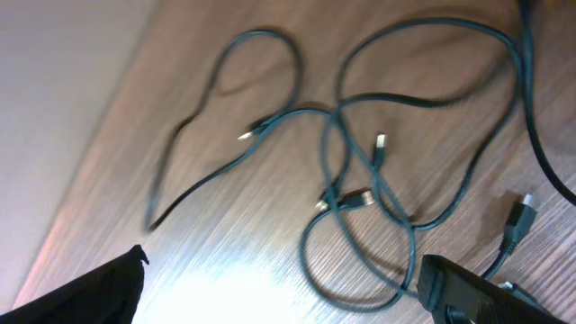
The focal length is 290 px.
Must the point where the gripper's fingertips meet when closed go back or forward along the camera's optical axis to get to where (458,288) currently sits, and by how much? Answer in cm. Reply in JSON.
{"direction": "back", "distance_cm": 1.8}

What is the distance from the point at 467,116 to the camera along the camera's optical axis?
25.7 cm

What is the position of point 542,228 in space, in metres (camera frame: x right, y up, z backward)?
(0.211, -0.055, -0.237)

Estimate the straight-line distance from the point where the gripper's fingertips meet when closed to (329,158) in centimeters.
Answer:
21.5

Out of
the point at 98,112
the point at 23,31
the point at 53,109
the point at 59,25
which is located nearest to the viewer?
the point at 23,31

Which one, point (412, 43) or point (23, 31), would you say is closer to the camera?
point (412, 43)

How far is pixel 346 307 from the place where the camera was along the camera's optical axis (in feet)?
0.963

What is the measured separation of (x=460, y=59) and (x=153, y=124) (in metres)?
0.360

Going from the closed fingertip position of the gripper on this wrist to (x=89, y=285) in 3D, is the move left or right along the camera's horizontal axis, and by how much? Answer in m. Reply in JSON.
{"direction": "left", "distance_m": 0.047}

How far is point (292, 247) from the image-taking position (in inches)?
12.42

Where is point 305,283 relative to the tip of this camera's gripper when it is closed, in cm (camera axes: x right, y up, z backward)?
(2.2, -9.5, -21.5)

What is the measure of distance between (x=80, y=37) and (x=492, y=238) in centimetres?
48.8

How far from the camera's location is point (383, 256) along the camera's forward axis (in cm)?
28.1

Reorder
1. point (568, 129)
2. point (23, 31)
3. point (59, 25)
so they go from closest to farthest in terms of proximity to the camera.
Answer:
point (568, 129) < point (23, 31) < point (59, 25)

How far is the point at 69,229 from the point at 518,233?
0.569 m

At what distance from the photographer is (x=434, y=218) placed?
10.47 inches

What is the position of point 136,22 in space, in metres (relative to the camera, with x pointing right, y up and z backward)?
(-0.199, 0.187, -0.387)

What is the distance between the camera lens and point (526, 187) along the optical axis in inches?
9.49

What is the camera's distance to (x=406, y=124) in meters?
0.276

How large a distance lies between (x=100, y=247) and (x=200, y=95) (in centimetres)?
27.1

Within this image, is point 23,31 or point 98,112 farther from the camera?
point 98,112

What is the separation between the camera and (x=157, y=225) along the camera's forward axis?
384 millimetres

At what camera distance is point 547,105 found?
237 millimetres

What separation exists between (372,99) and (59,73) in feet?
1.219

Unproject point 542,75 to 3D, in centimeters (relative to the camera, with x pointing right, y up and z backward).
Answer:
(21.2, 7.1, -23.8)

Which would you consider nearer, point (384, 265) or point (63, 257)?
point (384, 265)

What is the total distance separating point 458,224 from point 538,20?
183mm
